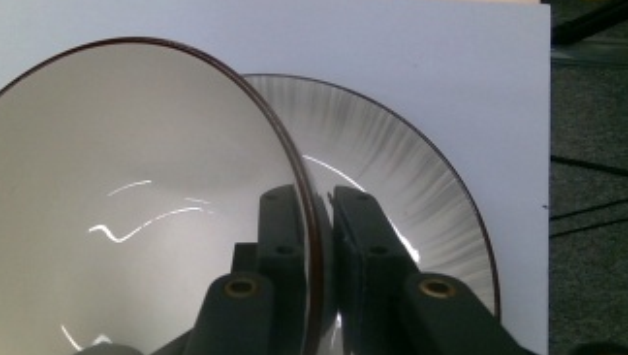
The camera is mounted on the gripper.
Ranking the ribbed plate near [419, 181] and the bowl near [90, 245] by distance from the camera, which comes out farther?
=> That would be the ribbed plate.
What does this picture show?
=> A dark robot gripper is at the brown rim of a cream bowl, with a patterned plate partly behind it on a white surface.
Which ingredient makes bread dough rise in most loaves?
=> Yeast
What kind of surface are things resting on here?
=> They are on a plain white surface, with a dark grey floor beyond its edge.
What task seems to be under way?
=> The gripper seems to be picking up or placing a piece of dishware by its rim.
